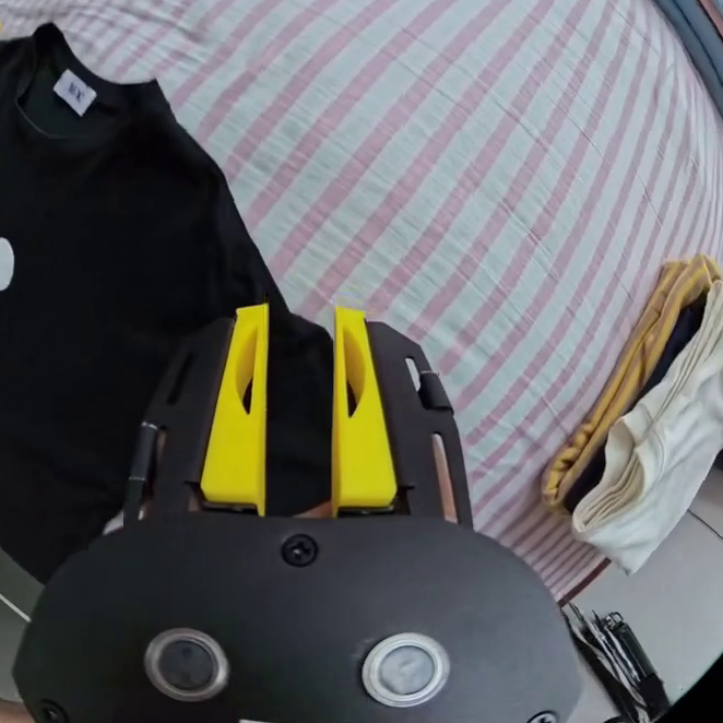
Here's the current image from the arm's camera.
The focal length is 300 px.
Comparing how far pixel <541, 295> and pixel <153, 315> are from the camera, the nearer is pixel <153, 315>.
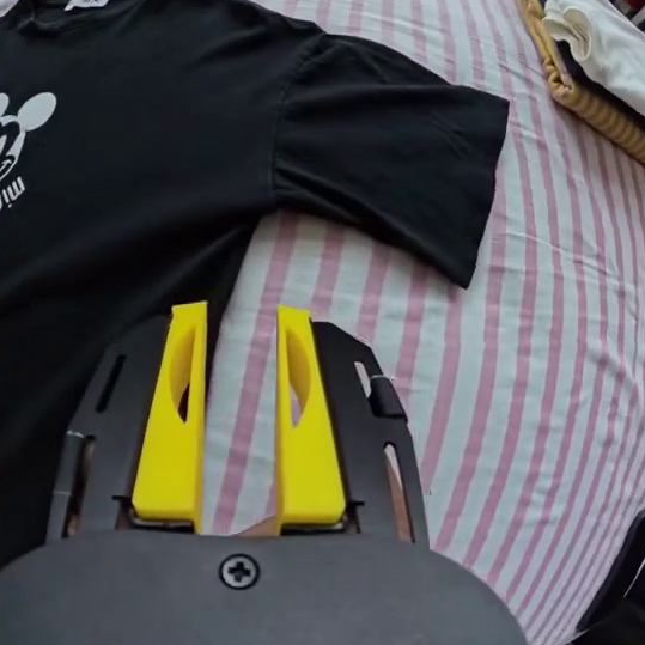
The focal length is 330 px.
Comparing how far pixel <378, 26> and pixel <490, 388> are from the camera, the nearer is pixel <490, 388>.
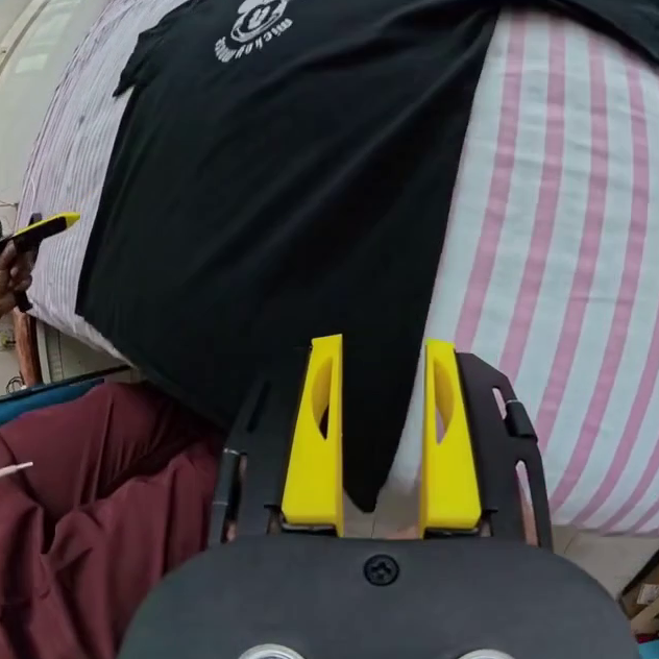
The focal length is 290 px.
Comparing how far pixel <212, 239> and pixel <435, 258> are from the camera, the nearer is pixel <435, 258>.
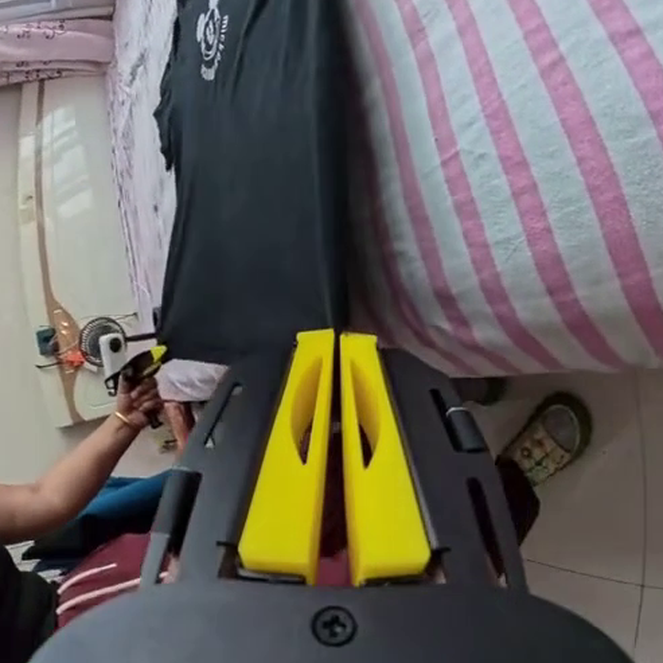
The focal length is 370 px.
Comparing how far pixel <136, 510> and pixel <253, 78> are from the camera, the nearer is pixel <253, 78>.
